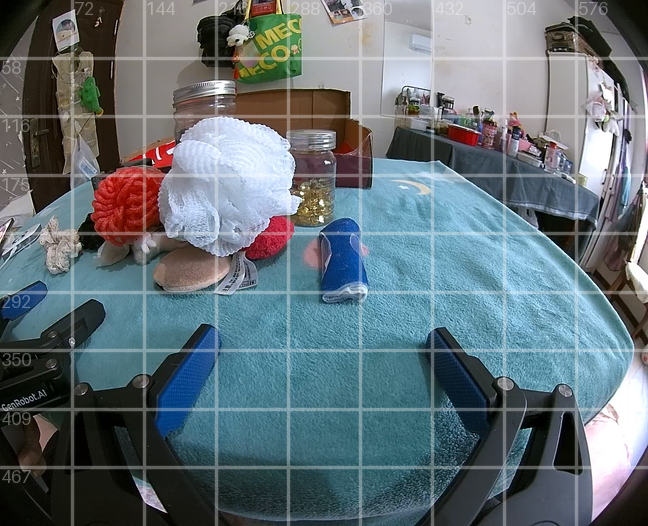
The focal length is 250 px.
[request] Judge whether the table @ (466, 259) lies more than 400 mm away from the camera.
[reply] No.
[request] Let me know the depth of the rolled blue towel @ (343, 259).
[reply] 143 mm.
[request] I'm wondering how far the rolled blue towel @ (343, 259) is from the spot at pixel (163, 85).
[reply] 1701 mm.
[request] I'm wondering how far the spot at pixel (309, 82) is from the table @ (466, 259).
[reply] 1348 mm.
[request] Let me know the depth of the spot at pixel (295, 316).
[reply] 125 mm.
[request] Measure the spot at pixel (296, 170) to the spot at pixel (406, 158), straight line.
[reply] 1069 mm.
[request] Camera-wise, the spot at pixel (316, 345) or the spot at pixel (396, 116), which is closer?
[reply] The spot at pixel (316, 345).
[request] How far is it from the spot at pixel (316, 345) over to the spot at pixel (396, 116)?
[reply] 1450 mm.
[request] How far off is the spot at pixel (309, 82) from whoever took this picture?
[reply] 1108 mm.
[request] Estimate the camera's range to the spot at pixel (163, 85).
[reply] 1025 mm.
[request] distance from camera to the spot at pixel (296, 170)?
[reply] 189 mm.
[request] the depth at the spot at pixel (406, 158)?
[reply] 1080 mm.
